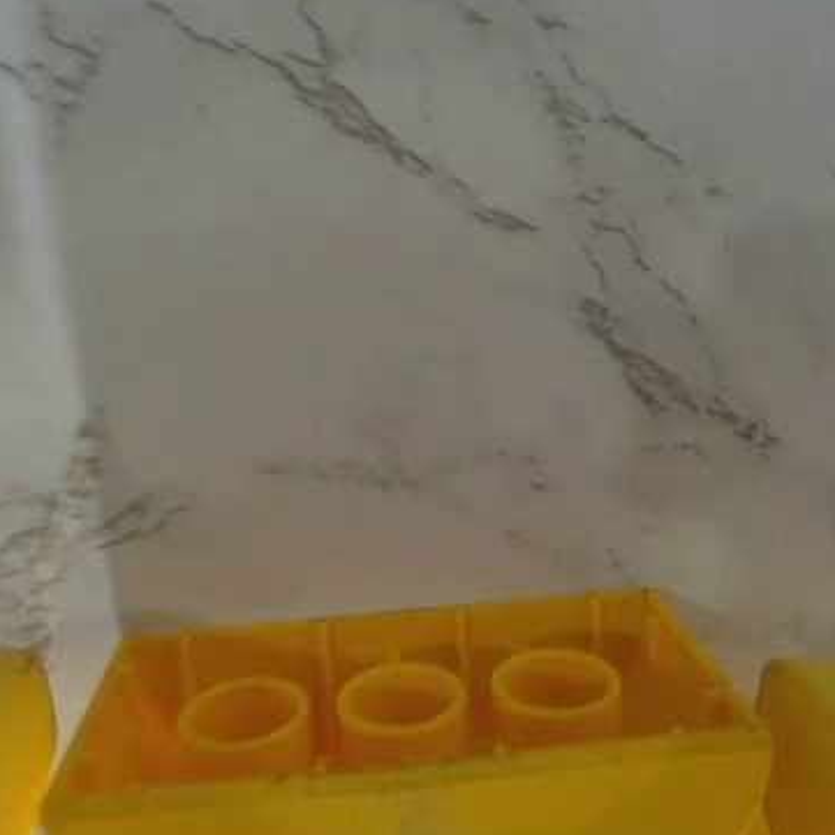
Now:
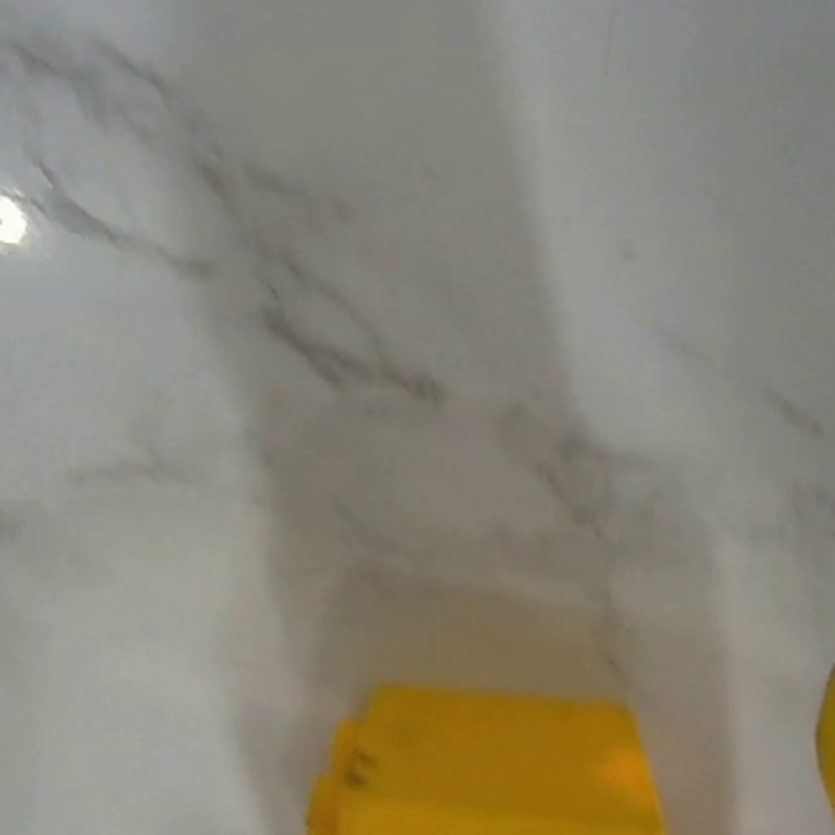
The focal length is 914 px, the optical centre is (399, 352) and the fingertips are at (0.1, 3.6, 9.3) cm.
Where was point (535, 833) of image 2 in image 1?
out of view
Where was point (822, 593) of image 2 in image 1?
out of view
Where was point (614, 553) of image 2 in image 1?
out of view
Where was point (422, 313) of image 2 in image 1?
[777, 339]
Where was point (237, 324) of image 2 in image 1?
[541, 307]
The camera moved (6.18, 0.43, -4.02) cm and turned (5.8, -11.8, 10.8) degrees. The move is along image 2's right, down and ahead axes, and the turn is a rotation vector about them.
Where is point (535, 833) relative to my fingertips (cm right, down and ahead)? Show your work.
In image 1: out of view, so can't triangulate
Estimated depth ≈ 10.5 cm
Right of the camera = (x - centre x) × depth / focal length = (535 - 399) × 10.5 / 914 = 1.6 cm
Down from the camera = (y - centre y) × depth / focal length = (833 - 352) × 10.5 / 914 = 5.5 cm
Offset = (right, down, depth) - fingertips = (1.6, 5.5, 10.5) - (0.1, 3.6, 9.3) = (1.5, 1.9, 1.2) cm
Between the fingers? no
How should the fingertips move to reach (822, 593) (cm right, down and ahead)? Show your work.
In image 1: out of view, so can't triangulate
Estimated depth ≈ 13.1 cm
Right of the camera = (x - centre x) × depth / focal length = (822 - 399) × 13.1 / 914 = 6.1 cm
Down from the camera = (y - centre y) × depth / focal length = (593 - 352) × 13.1 / 914 = 3.5 cm
Offset = (right, down, depth) - fingertips = (6.1, 3.5, 13.1) - (0.1, 3.6, 9.3) = (6.0, -0.1, 3.8) cm
Between the fingers? no
